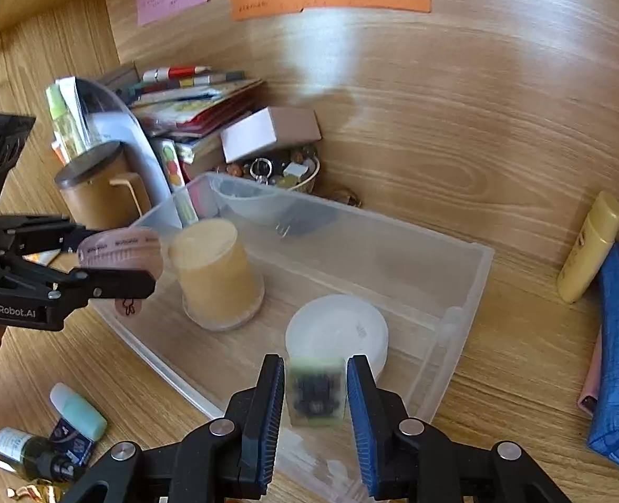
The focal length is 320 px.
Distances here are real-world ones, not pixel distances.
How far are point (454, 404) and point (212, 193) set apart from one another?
278 mm

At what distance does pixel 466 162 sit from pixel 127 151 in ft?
1.15

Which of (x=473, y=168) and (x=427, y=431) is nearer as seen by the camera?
(x=427, y=431)

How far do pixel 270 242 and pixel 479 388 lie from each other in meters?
0.22

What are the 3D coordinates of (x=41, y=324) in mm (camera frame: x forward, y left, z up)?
(115, 130, -31)

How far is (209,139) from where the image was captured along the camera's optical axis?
11.89 inches

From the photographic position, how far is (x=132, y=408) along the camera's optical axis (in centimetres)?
19.6

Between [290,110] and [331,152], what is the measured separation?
0.225 ft

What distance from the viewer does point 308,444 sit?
172mm

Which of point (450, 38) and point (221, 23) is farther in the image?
point (221, 23)

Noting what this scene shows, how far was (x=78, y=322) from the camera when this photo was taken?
0.873 ft

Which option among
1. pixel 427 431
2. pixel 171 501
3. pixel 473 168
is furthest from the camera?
pixel 473 168

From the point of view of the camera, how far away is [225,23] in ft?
0.96

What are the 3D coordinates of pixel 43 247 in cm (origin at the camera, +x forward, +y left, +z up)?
(17.8, 19.3, 0.9)

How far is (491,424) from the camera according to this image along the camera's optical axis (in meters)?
0.17

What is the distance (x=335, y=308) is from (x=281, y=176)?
0.15 metres

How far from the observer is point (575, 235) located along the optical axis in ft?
0.76

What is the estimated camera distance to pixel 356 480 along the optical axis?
150 mm

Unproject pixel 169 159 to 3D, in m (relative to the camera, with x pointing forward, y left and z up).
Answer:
(0.305, 0.143, 0.097)

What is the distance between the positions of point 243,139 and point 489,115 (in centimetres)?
22.2

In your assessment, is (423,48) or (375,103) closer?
(423,48)

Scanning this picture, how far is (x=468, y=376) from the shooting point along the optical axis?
194 mm

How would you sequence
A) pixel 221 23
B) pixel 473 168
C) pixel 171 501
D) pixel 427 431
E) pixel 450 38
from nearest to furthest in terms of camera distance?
pixel 171 501, pixel 427 431, pixel 450 38, pixel 473 168, pixel 221 23
